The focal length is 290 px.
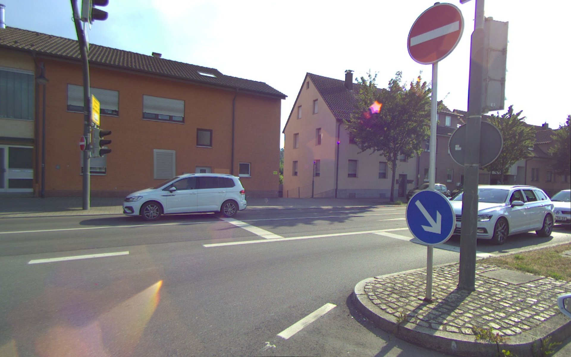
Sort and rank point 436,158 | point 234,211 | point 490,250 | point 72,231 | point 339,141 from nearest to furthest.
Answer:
point 490,250 < point 72,231 < point 234,211 < point 339,141 < point 436,158

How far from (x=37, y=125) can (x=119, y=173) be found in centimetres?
419

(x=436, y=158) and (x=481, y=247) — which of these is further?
(x=436, y=158)

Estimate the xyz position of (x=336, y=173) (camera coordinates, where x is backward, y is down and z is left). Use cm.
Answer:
(-2334, -56, -390)

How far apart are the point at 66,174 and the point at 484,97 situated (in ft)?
59.6

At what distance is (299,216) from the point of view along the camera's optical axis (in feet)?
39.2

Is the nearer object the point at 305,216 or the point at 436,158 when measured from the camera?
the point at 305,216

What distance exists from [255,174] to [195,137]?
4.62m

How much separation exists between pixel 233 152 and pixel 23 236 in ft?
43.4

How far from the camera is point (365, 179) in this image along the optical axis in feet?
81.1

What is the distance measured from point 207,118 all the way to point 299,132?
1128 cm

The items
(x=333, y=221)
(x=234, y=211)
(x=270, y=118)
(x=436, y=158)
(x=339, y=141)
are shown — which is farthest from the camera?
(x=436, y=158)

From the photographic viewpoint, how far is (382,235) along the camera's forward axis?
817cm

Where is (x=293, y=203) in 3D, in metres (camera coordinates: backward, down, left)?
(-17.62, 1.29, -0.34)

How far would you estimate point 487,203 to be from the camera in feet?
25.2

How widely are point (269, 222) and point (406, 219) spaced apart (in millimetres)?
7097

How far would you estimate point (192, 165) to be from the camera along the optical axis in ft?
60.1

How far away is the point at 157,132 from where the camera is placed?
1725 cm

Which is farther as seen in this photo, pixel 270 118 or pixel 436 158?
pixel 436 158

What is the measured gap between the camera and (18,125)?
1431 cm

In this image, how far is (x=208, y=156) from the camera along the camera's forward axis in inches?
739

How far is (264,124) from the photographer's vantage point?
20614 millimetres

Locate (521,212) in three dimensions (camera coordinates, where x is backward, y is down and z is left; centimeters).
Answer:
(-803, 84, -641)
